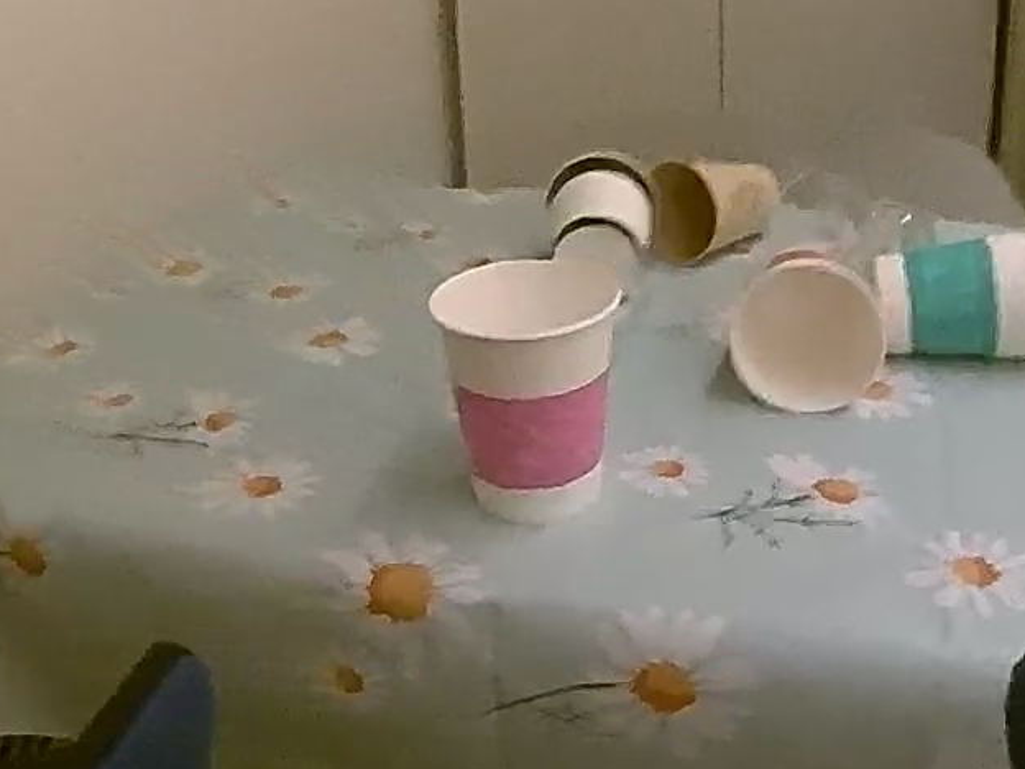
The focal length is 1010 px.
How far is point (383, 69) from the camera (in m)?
1.66
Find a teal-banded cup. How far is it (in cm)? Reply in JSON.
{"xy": [976, 293], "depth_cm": 50.0}
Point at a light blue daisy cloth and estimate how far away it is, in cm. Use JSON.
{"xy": [730, 686], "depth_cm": 34.4}
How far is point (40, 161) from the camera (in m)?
0.92
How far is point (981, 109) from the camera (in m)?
1.69
